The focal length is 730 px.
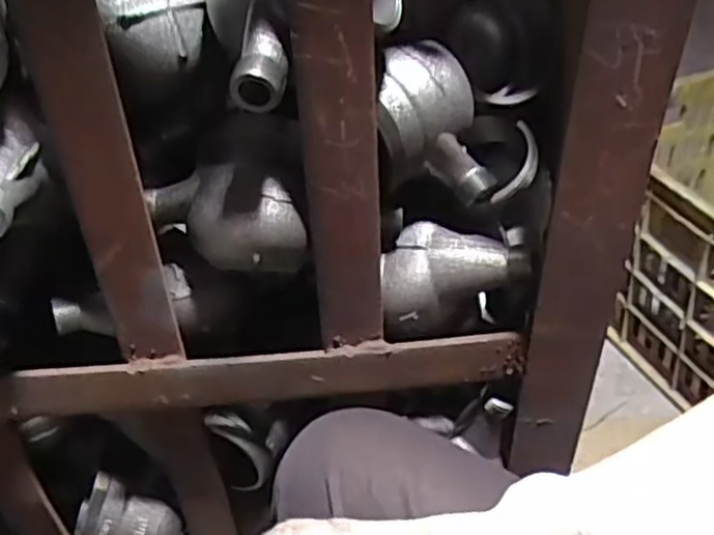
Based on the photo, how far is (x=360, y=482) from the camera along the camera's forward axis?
0.422 m

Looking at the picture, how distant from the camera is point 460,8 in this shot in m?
0.477

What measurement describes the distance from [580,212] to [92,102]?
0.874 ft

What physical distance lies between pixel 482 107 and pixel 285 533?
33.7 cm

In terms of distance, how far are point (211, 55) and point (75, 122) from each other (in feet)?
0.259

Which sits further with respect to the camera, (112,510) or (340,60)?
(112,510)

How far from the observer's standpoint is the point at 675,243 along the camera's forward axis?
0.970 m

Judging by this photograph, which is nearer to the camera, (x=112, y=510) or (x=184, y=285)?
(x=184, y=285)

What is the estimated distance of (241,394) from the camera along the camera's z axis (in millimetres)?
485

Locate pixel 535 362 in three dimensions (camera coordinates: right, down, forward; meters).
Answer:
(0.119, 0.063, 0.488)

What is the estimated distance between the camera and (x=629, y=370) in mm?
1106

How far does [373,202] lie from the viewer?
1.337 feet

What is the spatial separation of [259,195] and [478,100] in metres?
0.174

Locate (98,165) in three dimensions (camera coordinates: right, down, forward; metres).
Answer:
(-0.136, -0.054, 0.383)

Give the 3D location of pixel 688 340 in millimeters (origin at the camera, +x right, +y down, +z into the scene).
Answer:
(448, 99, 994)

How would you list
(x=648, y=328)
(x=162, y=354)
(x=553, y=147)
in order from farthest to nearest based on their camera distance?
(x=648, y=328)
(x=553, y=147)
(x=162, y=354)

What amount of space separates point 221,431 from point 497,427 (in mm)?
201

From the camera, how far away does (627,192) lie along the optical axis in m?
0.405

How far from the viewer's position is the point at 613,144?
0.384 metres

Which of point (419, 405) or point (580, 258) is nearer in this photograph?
point (580, 258)

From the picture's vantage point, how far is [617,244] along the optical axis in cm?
42.7

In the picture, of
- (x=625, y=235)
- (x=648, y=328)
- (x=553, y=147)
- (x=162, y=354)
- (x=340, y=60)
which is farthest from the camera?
(x=648, y=328)

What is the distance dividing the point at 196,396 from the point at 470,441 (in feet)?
0.682
